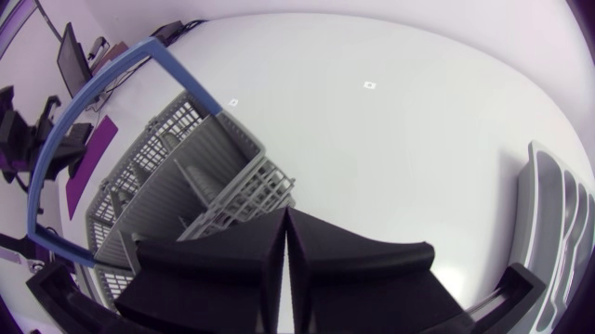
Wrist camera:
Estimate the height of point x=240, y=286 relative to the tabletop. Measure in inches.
Its height is 7.4 inches.

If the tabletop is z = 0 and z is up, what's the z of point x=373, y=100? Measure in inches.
It's 0.0 inches up.

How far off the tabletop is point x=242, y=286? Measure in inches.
It's 7.4 inches up.

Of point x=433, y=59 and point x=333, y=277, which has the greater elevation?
It's point x=333, y=277.

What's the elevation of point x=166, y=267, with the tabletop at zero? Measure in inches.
It's 7.7 inches up.

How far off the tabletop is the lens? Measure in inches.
It's 9.1 inches up.

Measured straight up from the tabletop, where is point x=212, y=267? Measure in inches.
It's 7.6 inches up.

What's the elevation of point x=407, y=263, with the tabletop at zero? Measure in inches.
Its height is 7.2 inches.

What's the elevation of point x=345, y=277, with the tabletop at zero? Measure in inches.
Its height is 7.3 inches.

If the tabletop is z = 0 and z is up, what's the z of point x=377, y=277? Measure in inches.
Its height is 7.2 inches.

